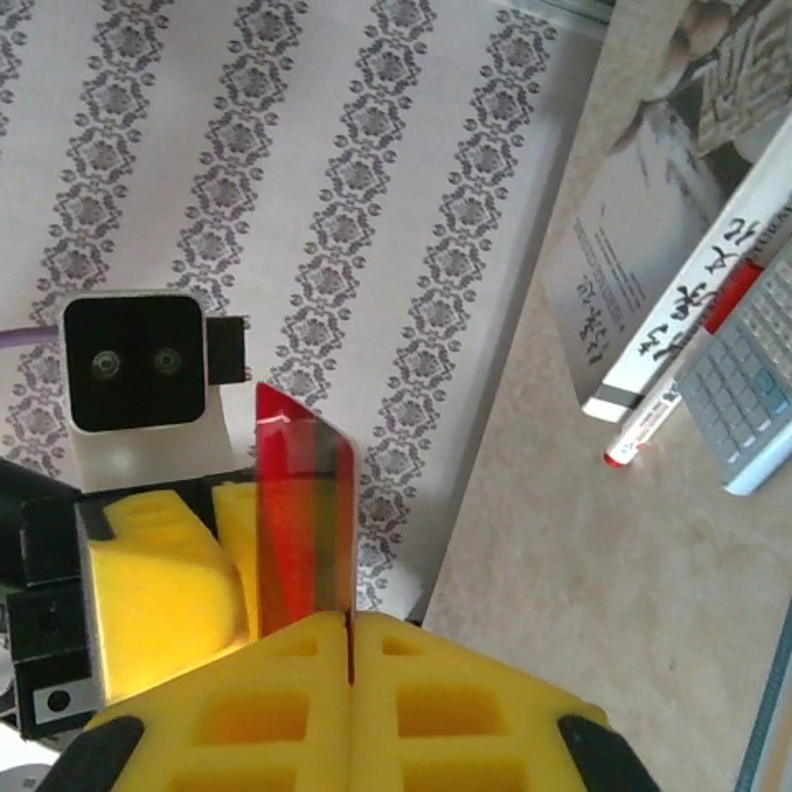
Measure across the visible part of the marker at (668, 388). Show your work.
True size ≈ 14.1 cm
Edges: (614, 466), (756, 265)
Size in pixels = sqrt((756 - 614)^2 + (466 - 265)^2) = 246 px
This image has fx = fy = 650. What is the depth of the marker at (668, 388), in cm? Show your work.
Depth = focal length * true size / size in pixels = 650 * 14.1 / 246 = 37.3 cm
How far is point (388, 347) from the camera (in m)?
0.745
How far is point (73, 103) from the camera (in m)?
0.675
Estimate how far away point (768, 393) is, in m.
0.288
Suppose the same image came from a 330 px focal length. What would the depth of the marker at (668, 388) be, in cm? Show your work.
Depth = focal length * true size / size in pixels = 330 * 14.1 / 246 = 18.9 cm
